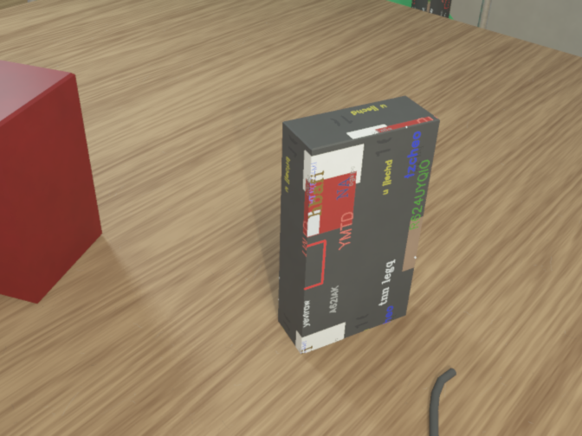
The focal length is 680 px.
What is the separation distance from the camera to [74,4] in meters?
1.042

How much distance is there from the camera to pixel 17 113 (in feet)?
1.455

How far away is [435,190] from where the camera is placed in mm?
653

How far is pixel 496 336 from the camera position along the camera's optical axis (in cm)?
49.6

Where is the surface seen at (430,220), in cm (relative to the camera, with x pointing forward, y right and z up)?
(61.3, 12.6, -0.2)

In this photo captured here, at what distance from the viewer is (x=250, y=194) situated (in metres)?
0.639

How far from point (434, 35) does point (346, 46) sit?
0.143 metres

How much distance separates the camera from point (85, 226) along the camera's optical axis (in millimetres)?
551

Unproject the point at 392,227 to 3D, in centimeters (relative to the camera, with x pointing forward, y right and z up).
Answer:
(44.8, 6.8, -0.7)

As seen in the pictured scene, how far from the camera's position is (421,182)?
0.437 m

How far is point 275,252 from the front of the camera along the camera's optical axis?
1.869ft

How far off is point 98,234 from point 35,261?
83 millimetres

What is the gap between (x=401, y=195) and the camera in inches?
17.10

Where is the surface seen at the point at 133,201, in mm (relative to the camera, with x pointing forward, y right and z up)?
(623, -143, 15)

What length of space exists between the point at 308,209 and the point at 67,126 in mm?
208

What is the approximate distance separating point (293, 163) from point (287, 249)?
2.68 inches

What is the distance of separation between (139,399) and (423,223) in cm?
29.6
